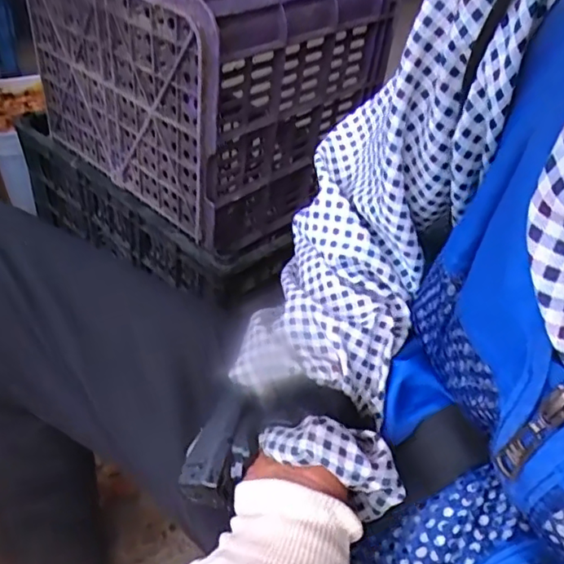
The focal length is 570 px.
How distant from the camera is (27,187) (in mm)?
1042

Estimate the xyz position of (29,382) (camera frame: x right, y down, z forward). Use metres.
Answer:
(-0.180, 0.072, 0.399)

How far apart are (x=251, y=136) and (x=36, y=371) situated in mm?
351

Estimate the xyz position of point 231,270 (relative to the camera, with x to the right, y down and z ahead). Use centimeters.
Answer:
(-5.7, -1.3, 63.5)

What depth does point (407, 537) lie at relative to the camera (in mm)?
292

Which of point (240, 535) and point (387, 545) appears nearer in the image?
point (240, 535)

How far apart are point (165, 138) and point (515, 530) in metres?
0.504

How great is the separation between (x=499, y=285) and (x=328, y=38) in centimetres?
51.0

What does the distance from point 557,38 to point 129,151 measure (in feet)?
1.862

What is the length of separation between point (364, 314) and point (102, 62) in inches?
19.64

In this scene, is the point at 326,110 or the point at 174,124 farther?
the point at 326,110

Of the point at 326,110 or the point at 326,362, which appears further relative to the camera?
the point at 326,110

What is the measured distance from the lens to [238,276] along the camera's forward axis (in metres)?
0.641

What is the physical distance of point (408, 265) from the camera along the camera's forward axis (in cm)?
33.3

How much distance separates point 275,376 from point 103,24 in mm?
475

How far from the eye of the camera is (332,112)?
72.9cm

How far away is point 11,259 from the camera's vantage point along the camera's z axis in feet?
1.359

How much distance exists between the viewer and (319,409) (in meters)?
0.311

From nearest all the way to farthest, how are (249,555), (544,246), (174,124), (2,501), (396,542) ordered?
1. (544,246)
2. (249,555)
3. (396,542)
4. (2,501)
5. (174,124)

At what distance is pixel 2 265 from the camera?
407 mm

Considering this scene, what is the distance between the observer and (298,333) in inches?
12.90

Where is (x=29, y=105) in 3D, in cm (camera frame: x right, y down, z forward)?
(-47.1, -33.0, 102.1)

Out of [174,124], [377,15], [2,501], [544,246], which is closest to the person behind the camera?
[544,246]
